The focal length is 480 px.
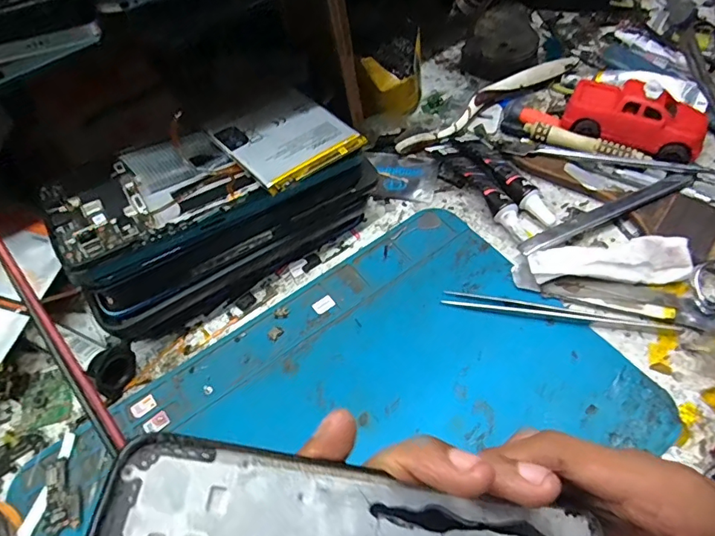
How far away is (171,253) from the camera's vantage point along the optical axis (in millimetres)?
259

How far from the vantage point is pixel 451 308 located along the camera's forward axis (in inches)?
11.14

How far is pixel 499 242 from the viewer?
30.9 cm

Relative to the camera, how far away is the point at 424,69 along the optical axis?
0.434 metres

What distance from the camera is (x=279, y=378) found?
0.905 ft

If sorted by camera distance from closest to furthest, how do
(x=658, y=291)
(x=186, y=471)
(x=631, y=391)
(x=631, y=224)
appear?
(x=186, y=471)
(x=631, y=391)
(x=658, y=291)
(x=631, y=224)

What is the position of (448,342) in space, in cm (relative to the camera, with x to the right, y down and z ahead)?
(5.3, 4.3, 27.3)

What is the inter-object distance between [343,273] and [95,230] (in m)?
0.137

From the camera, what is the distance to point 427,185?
1.132ft

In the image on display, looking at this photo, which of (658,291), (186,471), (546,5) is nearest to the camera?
(186,471)

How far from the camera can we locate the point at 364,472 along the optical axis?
0.456 feet

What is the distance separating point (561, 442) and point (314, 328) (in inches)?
6.34

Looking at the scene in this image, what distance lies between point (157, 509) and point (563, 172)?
307 millimetres

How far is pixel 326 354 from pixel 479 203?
0.487 ft

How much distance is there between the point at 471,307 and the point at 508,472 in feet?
0.479

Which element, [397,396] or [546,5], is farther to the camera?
[546,5]

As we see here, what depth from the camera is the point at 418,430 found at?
9.71 inches

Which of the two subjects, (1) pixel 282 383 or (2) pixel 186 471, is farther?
(1) pixel 282 383

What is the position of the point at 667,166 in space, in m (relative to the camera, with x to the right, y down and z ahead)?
(0.207, -0.068, 0.303)

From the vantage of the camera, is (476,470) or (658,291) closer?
(476,470)

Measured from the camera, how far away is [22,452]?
27.4 cm

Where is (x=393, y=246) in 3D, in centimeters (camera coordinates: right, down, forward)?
(2.4, -1.4, 31.7)

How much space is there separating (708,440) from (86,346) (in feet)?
1.089
